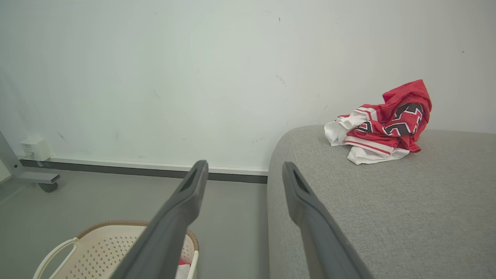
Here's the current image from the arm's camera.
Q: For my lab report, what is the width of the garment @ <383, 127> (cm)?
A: Close to 10.8 centimeters.
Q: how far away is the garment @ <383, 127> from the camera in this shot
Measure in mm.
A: Roughly 328 millimeters from the viewpoint.
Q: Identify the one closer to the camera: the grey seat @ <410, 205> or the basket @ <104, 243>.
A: I'd say the grey seat.
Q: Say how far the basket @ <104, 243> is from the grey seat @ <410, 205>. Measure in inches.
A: It's about 25.6 inches.
